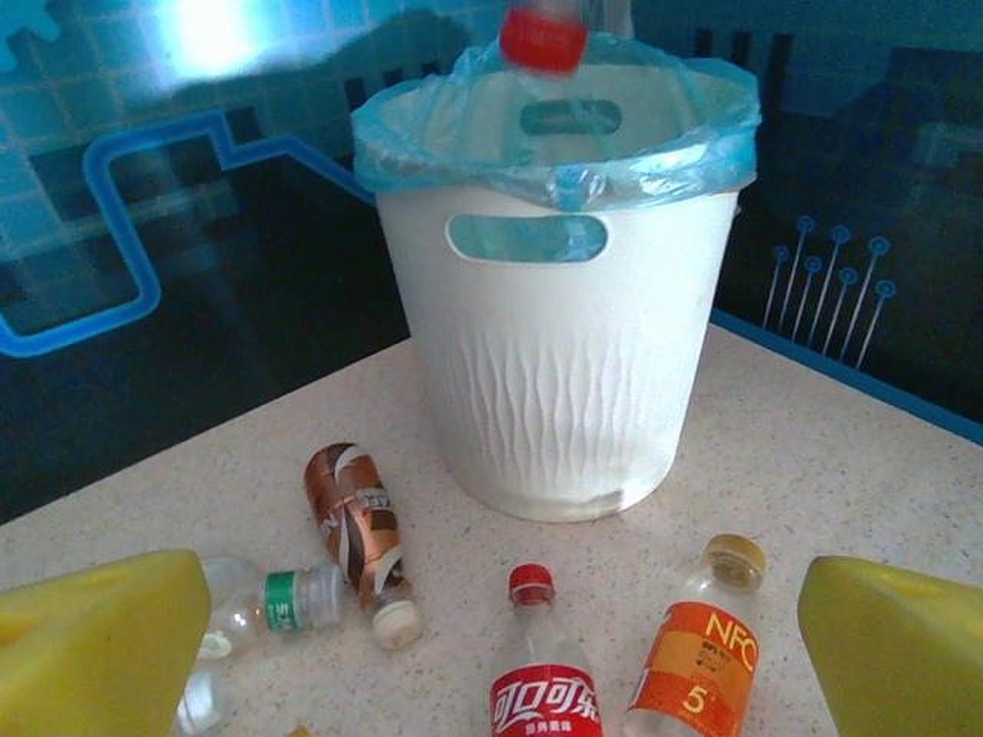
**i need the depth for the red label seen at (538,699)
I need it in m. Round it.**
0.32

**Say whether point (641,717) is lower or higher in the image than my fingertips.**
lower

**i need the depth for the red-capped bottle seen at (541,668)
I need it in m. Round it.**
0.33

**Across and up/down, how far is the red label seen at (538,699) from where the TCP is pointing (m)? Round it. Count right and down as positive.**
0.02, 0.23

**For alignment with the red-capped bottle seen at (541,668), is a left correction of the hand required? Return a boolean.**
false

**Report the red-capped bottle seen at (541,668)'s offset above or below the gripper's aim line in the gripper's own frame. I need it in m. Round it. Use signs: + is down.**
0.23

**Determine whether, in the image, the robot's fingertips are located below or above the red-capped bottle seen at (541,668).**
above

